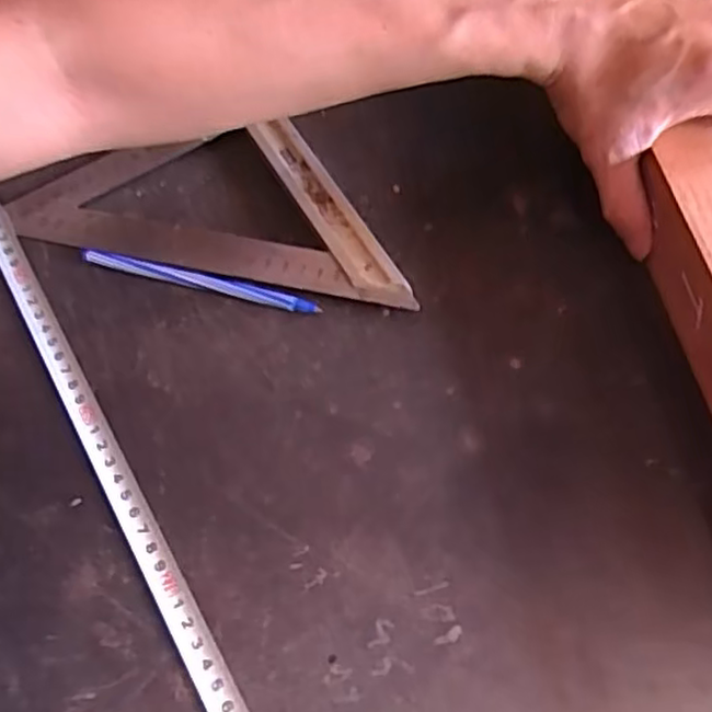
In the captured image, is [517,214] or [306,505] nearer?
[306,505]

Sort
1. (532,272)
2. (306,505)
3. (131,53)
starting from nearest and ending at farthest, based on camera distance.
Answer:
(131,53) → (306,505) → (532,272)

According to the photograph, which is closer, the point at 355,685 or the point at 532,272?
the point at 355,685

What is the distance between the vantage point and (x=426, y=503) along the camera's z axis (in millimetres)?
356

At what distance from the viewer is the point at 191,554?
0.354 m

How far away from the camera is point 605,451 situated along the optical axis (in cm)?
36.1

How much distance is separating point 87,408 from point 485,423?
20.4cm

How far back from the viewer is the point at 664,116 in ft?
1.209

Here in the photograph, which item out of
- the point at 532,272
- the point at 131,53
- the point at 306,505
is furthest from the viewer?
the point at 532,272

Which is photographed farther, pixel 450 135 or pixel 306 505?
pixel 450 135

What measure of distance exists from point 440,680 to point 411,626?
25 millimetres

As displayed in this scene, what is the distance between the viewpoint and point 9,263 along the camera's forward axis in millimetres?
433

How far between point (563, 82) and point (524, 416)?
0.548 ft

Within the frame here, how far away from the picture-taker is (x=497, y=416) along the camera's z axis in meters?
0.373

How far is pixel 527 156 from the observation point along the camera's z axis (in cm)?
43.6

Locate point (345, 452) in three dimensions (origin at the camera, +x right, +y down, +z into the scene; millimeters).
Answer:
(-5, 47, 368)

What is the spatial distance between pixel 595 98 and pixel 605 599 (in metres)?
0.238

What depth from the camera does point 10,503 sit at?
0.368 meters

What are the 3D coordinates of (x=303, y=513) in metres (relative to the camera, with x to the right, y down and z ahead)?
(-0.025, 0.075, 0.358)

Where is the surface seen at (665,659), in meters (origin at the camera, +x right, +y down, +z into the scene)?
(0.132, 0.130, 0.322)

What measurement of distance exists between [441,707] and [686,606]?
11.6 cm

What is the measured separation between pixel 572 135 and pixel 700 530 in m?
0.205

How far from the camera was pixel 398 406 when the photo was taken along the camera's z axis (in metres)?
0.378
